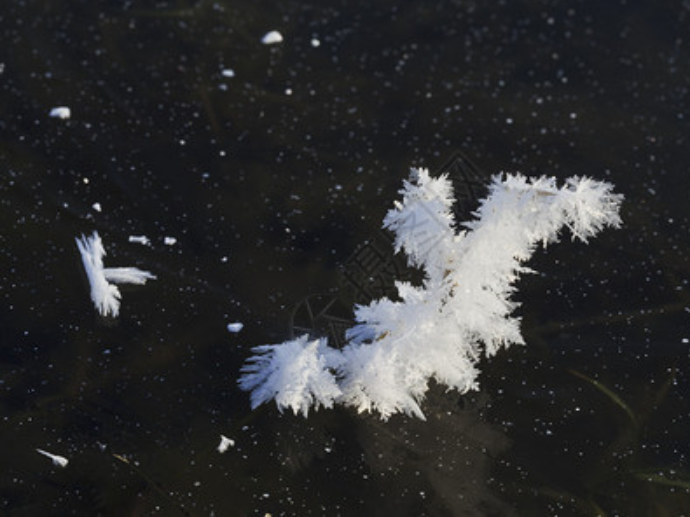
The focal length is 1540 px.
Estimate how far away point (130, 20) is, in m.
0.623
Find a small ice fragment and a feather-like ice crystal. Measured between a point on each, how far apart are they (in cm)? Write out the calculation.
Small ice fragment: pixel (107, 275), depth ≈ 52.0 cm
Feather-like ice crystal: pixel (439, 303), depth ≈ 47.4 cm
Gap across the image ≈ 11.1 cm
Depth gap = 52.0 - 47.4 = 4.6 cm
Straight-line distance = √(gap across the image² + depth gap²) = √(11.1² + 4.6²) = 12.0 cm
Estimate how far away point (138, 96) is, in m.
0.591
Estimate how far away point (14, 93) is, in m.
0.583
